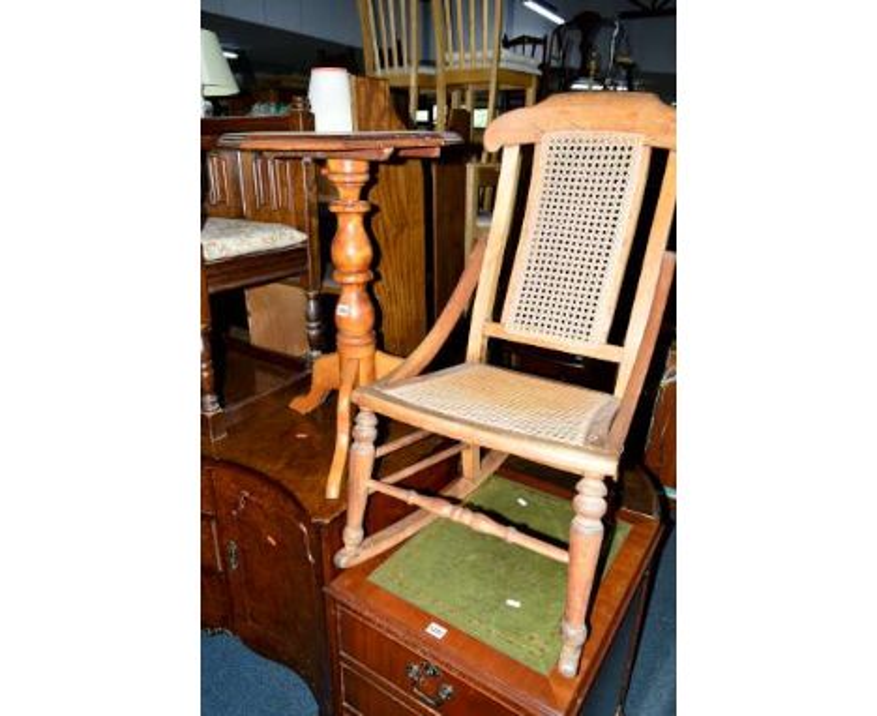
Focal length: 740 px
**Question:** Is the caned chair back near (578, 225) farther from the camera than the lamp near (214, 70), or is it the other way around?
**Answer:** lamp

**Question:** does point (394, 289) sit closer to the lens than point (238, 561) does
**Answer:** No.

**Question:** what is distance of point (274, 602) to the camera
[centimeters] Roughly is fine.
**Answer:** 166

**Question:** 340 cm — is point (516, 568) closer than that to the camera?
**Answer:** Yes.

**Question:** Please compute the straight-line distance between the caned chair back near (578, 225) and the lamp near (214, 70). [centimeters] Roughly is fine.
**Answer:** 158

